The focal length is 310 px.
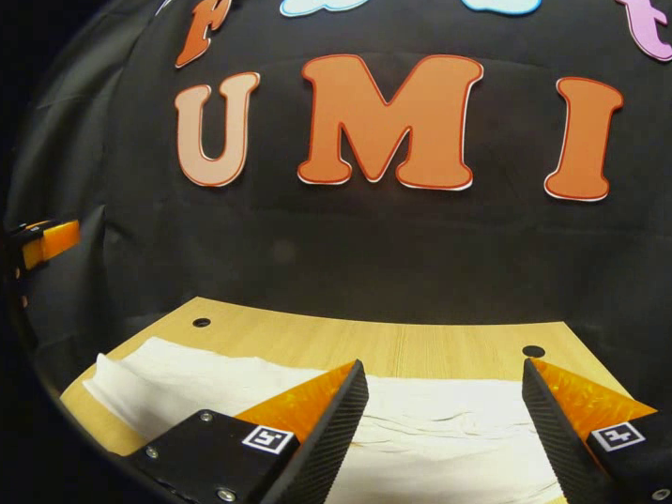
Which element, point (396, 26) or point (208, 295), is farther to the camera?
point (208, 295)

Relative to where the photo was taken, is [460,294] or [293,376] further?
[460,294]

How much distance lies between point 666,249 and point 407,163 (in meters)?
0.79

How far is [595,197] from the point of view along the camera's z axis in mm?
482

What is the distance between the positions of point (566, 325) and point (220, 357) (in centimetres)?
90.8

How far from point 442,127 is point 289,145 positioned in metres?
0.34

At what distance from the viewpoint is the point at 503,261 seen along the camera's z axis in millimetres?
617

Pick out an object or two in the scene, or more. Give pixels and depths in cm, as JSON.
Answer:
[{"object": "table", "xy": [400, 341], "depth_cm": 68.4}, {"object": "trousers", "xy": [438, 453], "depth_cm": 33.1}]

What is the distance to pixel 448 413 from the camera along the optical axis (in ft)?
1.35

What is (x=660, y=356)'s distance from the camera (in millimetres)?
430

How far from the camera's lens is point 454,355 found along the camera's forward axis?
0.60m

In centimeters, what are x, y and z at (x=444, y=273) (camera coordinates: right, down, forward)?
(25.2, 6.0, 67.1)

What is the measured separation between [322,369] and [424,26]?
84.3 cm

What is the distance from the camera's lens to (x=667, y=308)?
0.45 m

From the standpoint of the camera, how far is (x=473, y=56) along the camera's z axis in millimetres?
444

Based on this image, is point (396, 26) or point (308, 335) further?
point (308, 335)

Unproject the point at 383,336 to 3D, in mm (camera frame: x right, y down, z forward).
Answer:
(106, 236, 711)

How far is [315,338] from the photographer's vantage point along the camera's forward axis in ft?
2.38
